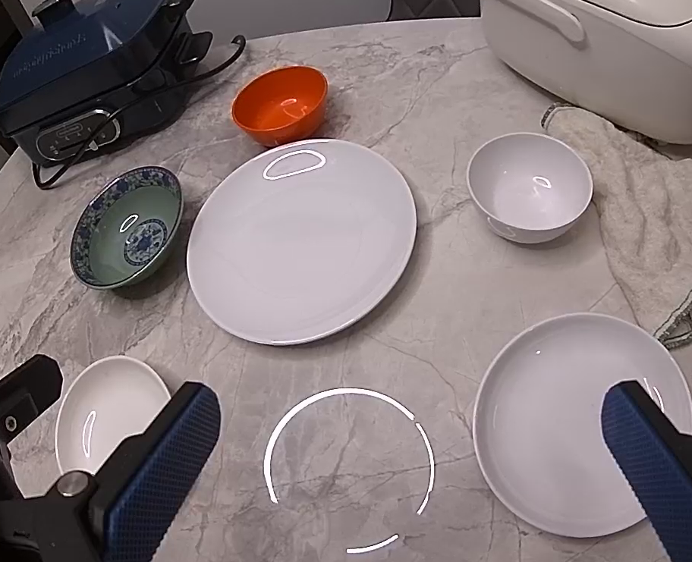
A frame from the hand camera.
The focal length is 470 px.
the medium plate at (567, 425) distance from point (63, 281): 0.559 metres
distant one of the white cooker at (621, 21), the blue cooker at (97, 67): the blue cooker
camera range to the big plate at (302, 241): 0.446 metres
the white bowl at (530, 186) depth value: 0.414 metres
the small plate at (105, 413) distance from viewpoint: 0.403 metres
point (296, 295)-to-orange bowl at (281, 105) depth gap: 0.114 metres
